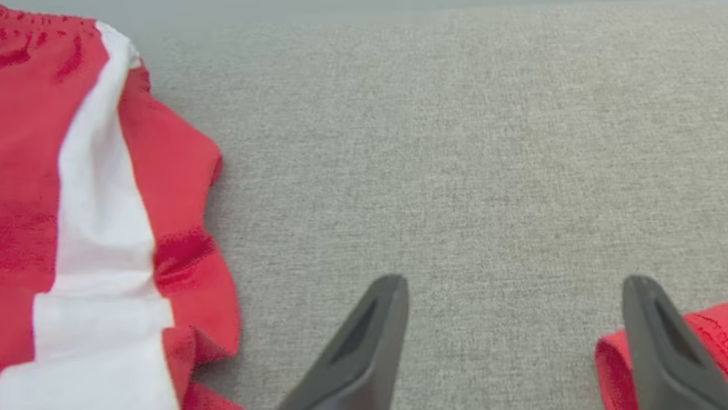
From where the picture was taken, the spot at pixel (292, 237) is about 8 inches away.
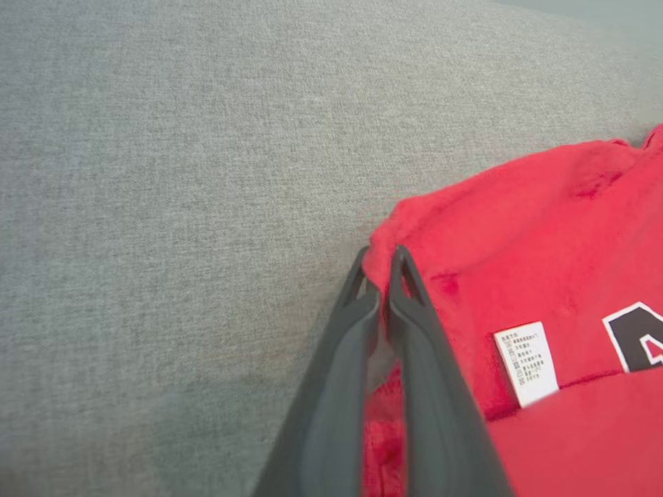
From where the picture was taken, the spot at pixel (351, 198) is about 6 inches away.
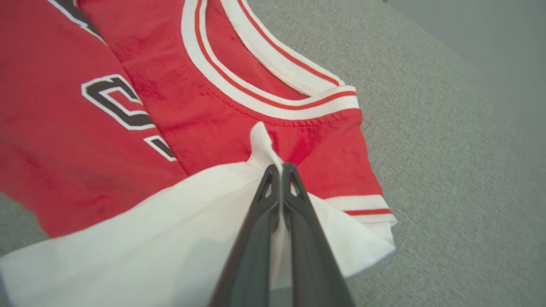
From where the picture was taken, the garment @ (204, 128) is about 5 inches away.
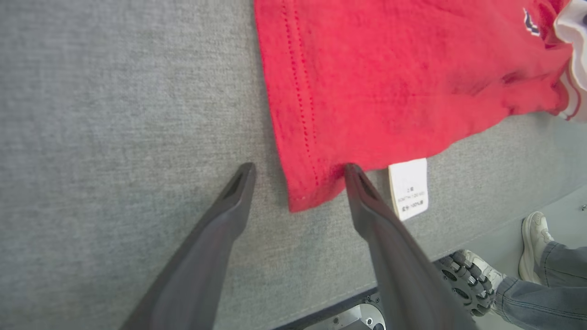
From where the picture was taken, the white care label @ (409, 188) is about 5 inches away.
